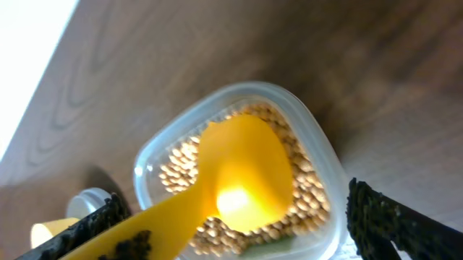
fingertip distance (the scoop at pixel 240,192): 2cm
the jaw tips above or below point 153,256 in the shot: above
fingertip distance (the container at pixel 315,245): 7cm
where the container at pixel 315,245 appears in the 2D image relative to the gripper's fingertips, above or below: below
